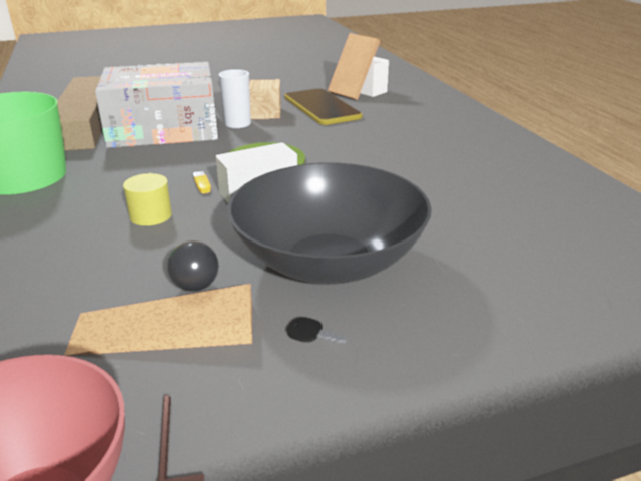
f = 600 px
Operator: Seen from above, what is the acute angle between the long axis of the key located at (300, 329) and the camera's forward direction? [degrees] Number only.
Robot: 66
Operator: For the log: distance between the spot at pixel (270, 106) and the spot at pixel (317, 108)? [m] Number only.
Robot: 0.072
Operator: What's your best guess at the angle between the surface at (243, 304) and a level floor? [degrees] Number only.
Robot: 8
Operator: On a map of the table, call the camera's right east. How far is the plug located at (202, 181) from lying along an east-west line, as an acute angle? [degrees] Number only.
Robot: 71
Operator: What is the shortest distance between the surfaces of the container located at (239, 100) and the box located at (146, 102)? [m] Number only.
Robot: 0.012
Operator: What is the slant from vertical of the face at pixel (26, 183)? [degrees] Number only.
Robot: 7
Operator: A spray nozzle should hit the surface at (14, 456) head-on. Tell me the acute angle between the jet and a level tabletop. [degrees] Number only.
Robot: 38
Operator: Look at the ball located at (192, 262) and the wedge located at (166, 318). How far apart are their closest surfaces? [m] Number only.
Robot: 0.008
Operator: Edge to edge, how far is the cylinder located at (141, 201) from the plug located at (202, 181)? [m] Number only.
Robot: 0.045
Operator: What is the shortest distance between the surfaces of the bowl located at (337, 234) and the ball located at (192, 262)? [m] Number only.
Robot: 0.024
